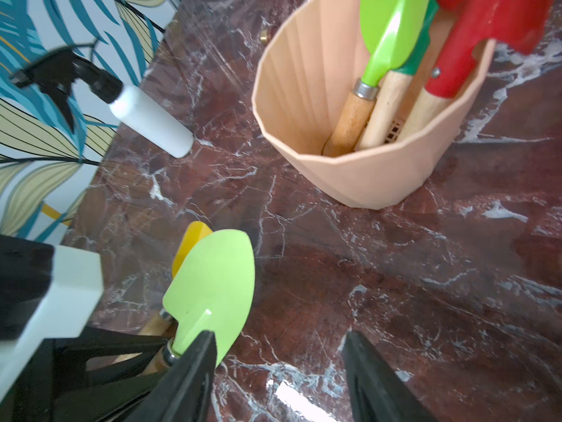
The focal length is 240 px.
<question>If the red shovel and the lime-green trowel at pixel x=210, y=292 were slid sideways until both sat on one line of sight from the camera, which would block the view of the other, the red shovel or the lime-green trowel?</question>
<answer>the red shovel</answer>
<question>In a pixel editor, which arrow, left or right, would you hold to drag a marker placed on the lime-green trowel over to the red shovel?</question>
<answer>right</answer>
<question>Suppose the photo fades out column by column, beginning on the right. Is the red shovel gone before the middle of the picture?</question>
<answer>yes</answer>
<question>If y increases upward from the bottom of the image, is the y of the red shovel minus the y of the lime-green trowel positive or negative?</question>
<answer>positive</answer>
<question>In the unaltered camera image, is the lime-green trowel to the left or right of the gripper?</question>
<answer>left</answer>
